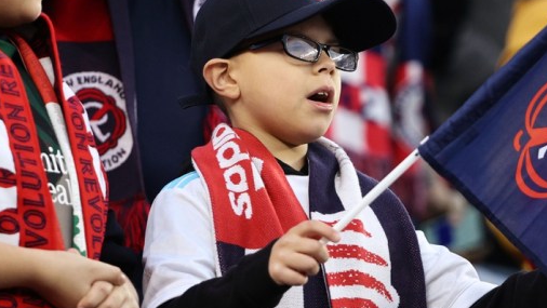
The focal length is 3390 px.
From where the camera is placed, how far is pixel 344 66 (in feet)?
20.9

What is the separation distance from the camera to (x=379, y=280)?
20.2 ft

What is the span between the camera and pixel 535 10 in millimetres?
12670

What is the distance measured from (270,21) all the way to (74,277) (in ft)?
3.40

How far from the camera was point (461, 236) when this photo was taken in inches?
629

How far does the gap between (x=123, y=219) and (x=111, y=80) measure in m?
0.35

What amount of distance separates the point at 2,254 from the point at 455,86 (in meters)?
10.8

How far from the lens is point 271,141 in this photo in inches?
251

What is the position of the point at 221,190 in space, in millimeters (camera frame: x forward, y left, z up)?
(6099, 94, -66)

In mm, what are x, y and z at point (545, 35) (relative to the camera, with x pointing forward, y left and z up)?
(6023, -484, 212)

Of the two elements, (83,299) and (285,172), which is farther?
(285,172)

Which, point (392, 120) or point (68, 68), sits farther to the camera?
point (392, 120)

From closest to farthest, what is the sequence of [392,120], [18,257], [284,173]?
[18,257]
[284,173]
[392,120]

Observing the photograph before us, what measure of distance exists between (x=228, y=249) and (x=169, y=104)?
136cm

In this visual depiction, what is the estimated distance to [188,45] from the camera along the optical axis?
747 centimetres

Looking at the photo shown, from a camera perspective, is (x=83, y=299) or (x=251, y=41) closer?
(x=83, y=299)

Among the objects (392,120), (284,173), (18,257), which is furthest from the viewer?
(392,120)

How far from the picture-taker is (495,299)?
6117 millimetres

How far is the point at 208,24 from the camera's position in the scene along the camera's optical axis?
21.3 ft

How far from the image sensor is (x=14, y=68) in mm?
5701

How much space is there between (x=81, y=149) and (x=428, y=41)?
365 inches

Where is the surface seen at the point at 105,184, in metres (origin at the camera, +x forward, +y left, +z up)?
(6.02, 0.30, -0.05)

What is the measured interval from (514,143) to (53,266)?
0.98m
